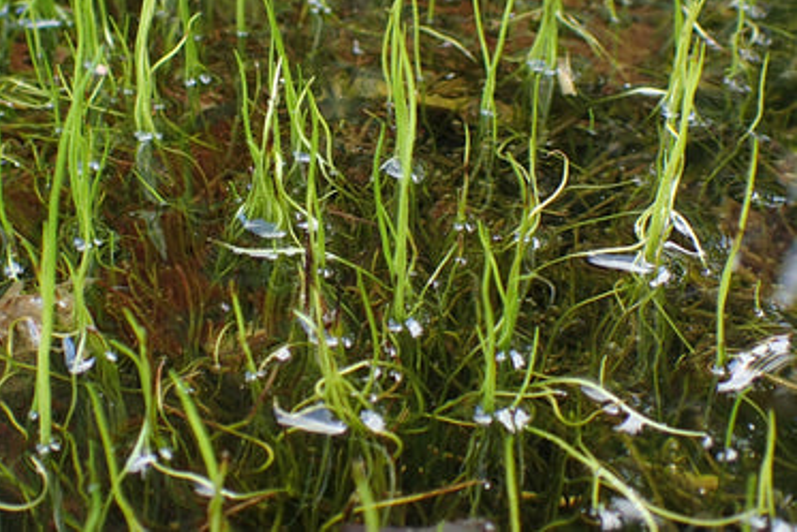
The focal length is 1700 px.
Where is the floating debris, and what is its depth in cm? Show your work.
Position in the image: (629, 413)
Edges: (573, 383), (704, 439)
Apparent size = √((704 - 573)² + (439 - 383)²) = 142 px
True size ≈ 2.5 cm
Depth = focal length · true size / apparent size = 1700 · 2.5 / 142 = 29.9 cm
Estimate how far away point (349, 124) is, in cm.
38.0
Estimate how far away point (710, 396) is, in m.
0.305
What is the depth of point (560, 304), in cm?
32.6
